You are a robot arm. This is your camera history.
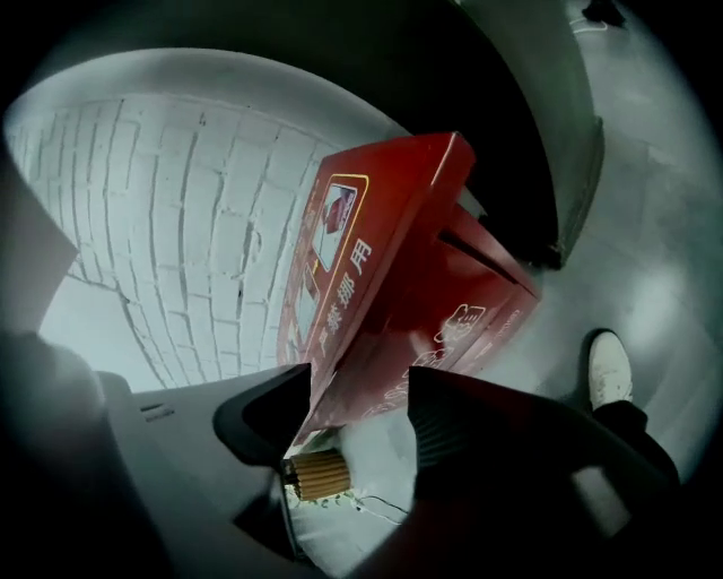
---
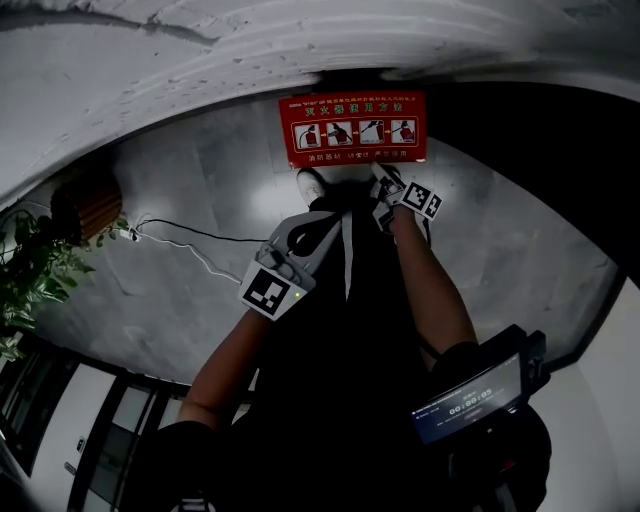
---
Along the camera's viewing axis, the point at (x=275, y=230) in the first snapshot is 261 mm out.
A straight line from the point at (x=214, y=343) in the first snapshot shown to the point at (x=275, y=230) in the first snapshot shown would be 347 mm long.
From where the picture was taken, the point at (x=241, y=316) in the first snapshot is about 330 mm away.
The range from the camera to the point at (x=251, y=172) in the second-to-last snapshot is 199 mm.
